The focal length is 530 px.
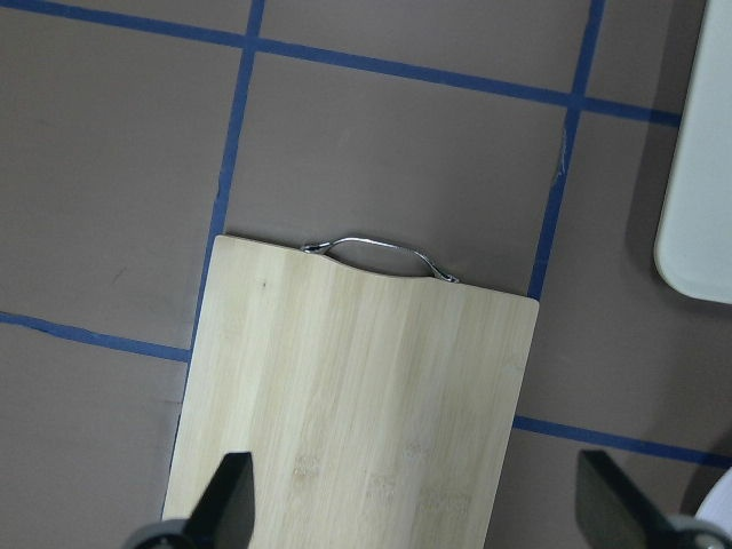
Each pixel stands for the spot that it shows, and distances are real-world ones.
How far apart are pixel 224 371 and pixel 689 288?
344mm

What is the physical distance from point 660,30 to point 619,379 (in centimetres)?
25.1

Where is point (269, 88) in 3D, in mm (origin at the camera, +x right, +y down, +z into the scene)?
(-73, -139, 391)

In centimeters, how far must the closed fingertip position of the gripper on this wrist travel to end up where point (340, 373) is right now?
23.8

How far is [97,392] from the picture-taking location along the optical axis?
41.5cm

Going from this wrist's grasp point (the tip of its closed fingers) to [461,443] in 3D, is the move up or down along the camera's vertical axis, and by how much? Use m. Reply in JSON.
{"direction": "down", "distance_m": 0.066}

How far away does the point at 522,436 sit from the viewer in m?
0.398

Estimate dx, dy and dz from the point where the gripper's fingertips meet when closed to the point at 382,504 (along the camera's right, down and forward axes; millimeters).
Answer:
(-2, 115, 240)

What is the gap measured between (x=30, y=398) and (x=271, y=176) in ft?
0.855

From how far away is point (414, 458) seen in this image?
15.61 inches

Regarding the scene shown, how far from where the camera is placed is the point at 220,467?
0.137 m

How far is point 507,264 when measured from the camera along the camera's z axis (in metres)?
0.390

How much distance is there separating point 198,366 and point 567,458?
0.286 meters

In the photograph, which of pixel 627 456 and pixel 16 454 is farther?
pixel 16 454

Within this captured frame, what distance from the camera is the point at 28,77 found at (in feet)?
1.315

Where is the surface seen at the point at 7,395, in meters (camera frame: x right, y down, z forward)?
(-0.287, 0.094, 0.419)

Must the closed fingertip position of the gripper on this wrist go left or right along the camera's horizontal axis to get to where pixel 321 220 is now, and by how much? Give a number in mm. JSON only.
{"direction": "left", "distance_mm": 48}

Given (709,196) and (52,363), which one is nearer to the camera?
(709,196)

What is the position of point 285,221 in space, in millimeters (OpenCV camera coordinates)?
(-63, -42, 397)

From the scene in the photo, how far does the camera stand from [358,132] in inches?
15.34

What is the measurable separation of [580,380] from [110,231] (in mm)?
371

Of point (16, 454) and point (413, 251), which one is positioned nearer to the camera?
point (413, 251)

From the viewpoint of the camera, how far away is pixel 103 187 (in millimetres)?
403

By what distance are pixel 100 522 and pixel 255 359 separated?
0.188 m

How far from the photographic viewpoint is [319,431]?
39.9 cm
